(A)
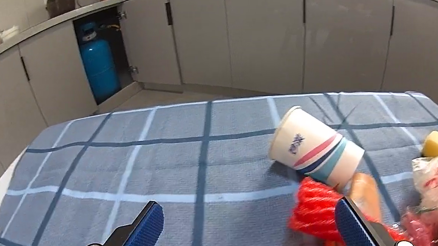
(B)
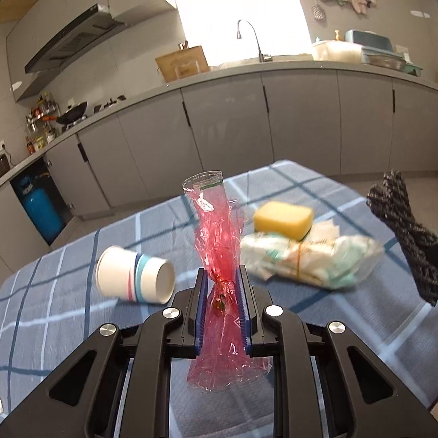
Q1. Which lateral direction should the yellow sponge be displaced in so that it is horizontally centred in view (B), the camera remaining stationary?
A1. Left

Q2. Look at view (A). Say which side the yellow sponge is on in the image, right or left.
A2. Right

